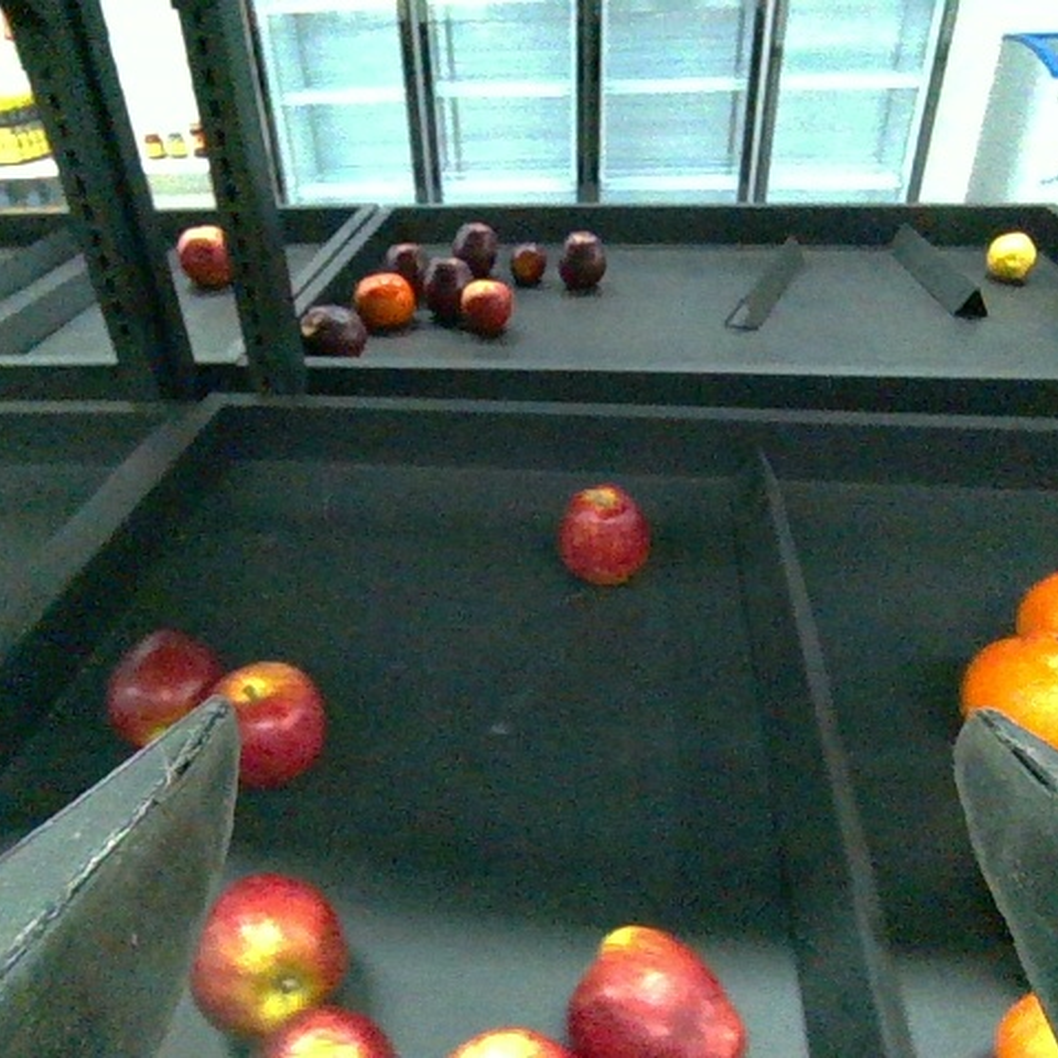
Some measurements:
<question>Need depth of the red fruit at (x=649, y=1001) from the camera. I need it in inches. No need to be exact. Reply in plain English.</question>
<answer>Measured from the camera, the red fruit at (x=649, y=1001) is 16 in away.</answer>
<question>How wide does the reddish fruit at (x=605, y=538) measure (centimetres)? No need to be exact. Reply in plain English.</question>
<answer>Measured across, the reddish fruit at (x=605, y=538) comes to 8 cm.</answer>
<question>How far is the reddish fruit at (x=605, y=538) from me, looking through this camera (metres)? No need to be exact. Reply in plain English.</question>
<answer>The reddish fruit at (x=605, y=538) lies at roughly 0.77 m from the camera.</answer>
